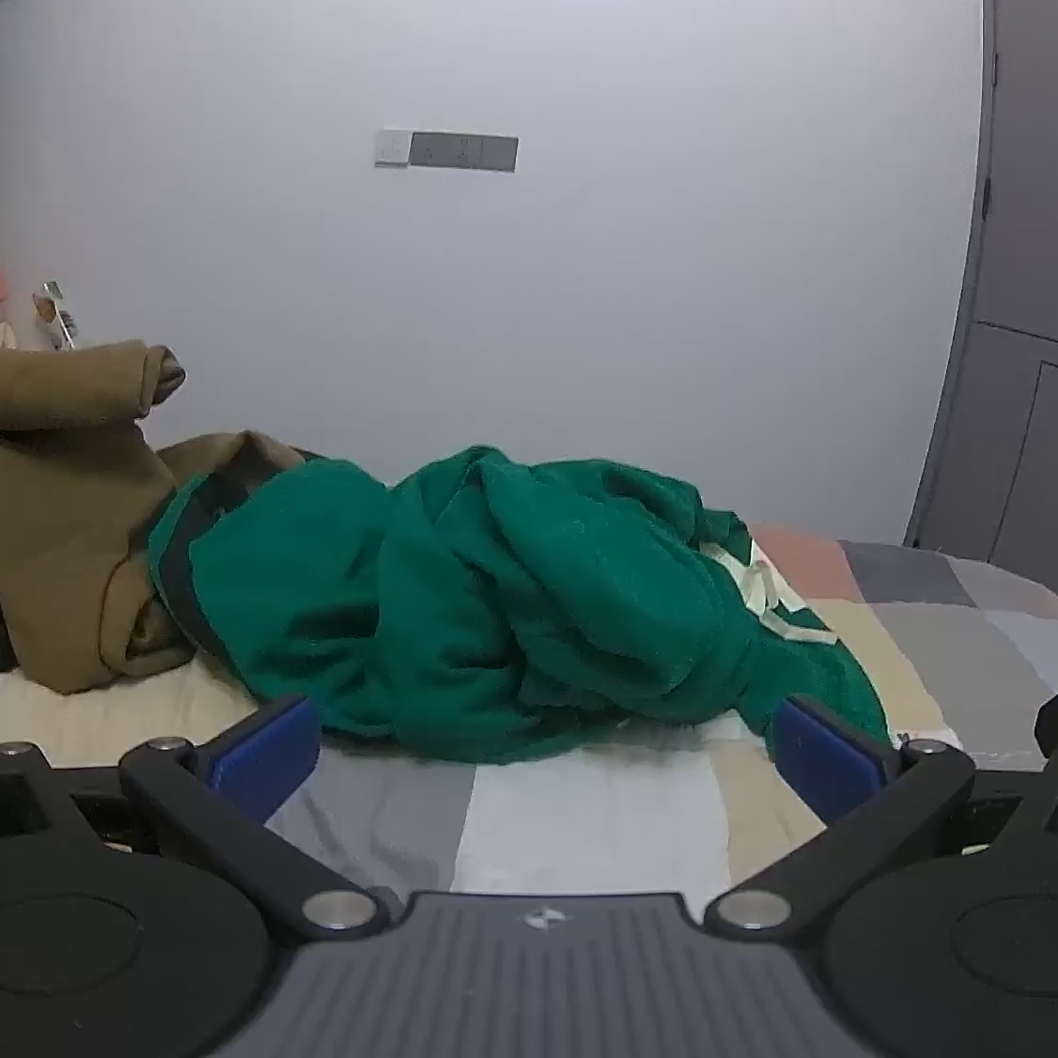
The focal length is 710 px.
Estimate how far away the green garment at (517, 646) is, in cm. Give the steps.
Real size ≈ 22.0 cm
Opposite edges: (506, 458), (524, 758)
Size in the image = √((524 - 506)² + (758 - 458)²) = 301 px
Distance from the camera = focal length · real size / size in the image = 710 · 22.0 / 301 = 51.9 cm
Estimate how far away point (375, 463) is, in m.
1.816
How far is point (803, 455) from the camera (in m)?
1.835
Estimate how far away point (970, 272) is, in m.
1.598
